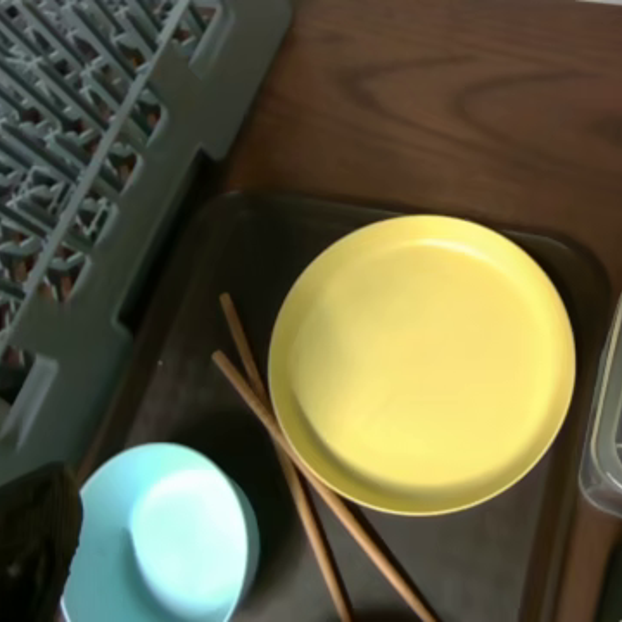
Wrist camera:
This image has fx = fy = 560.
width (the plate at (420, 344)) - 18.7 centimeters
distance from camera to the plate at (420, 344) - 35.9 centimeters
